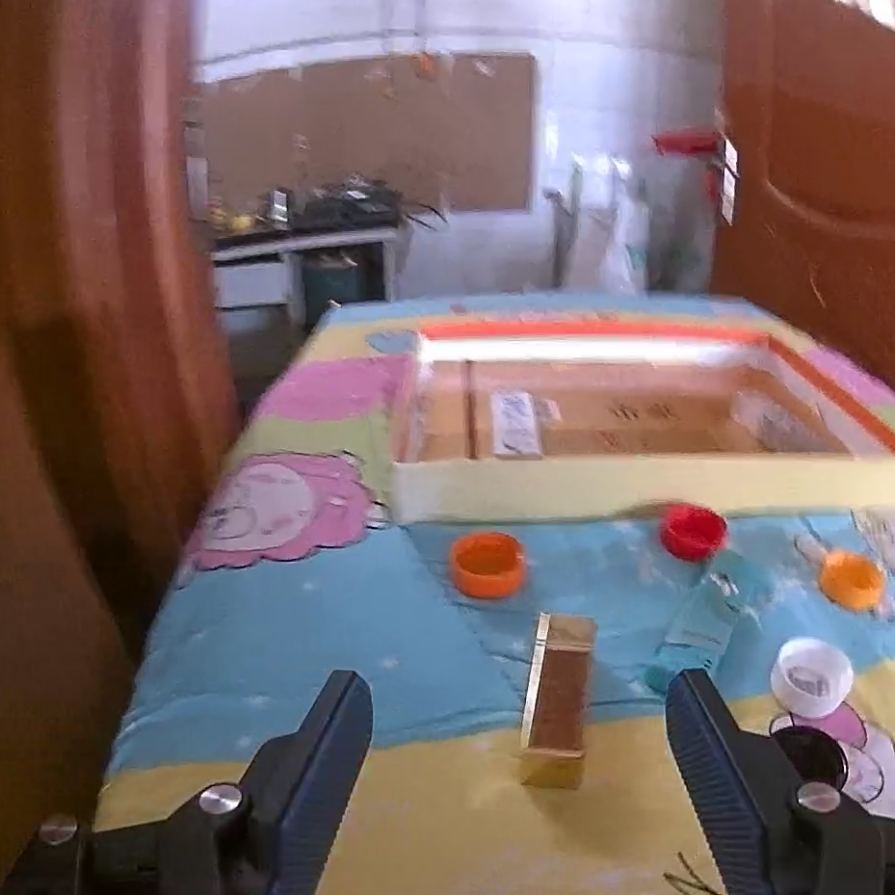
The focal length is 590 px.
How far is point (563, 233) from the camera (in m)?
2.061
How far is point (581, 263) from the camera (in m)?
1.677
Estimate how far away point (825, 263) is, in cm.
82.3
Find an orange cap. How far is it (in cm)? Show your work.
Location: (486, 565)
Edge pixels: (450, 565), (524, 565)
Span in pixels = 524 - 450 = 74 px
Actual span ≈ 3.0 cm
Depth = focal length * actual span / span in pixels = 590 * 3.0 / 74 = 23.9 cm
